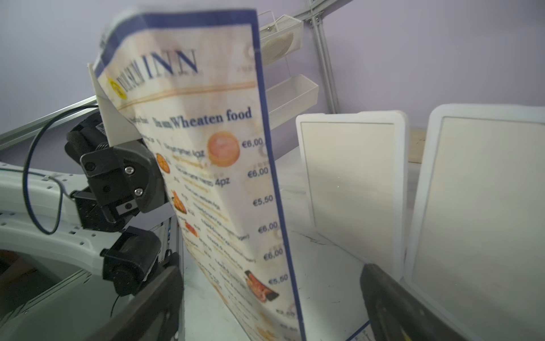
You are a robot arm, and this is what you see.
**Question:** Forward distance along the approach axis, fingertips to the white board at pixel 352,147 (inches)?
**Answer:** 7 inches in the pointing direction.

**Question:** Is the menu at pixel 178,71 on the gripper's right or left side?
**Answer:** I'm going with left.

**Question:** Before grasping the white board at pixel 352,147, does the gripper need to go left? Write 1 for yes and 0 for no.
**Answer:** 0

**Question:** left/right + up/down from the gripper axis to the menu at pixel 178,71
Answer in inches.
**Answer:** Move 1 inch left and 3 inches up.

